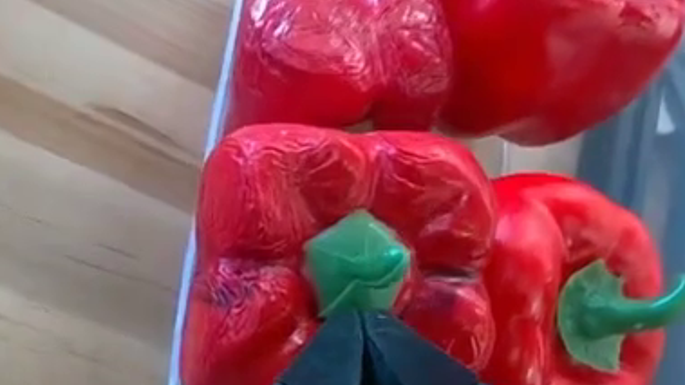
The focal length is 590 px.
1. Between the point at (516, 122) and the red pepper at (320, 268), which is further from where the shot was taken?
point at (516, 122)
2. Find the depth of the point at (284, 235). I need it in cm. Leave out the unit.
11.6
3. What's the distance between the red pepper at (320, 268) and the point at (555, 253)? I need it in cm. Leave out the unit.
6.0
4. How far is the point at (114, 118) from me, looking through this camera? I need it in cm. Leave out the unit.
19.1
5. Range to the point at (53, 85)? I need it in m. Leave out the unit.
0.186
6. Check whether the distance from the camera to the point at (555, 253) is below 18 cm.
Yes.
